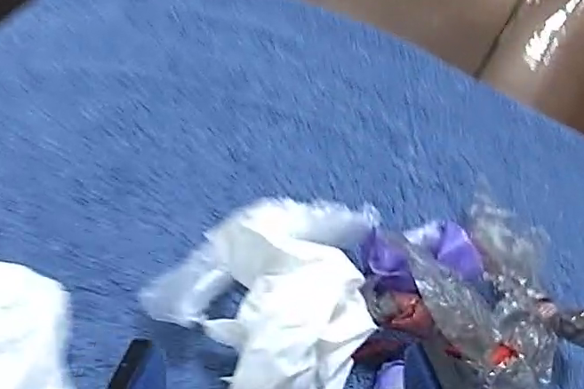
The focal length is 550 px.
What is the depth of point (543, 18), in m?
1.00
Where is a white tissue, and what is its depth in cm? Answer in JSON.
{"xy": [301, 321], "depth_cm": 18.7}
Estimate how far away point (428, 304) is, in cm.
21.7
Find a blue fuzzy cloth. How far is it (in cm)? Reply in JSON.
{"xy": [153, 96], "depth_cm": 31.3}
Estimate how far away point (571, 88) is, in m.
1.06
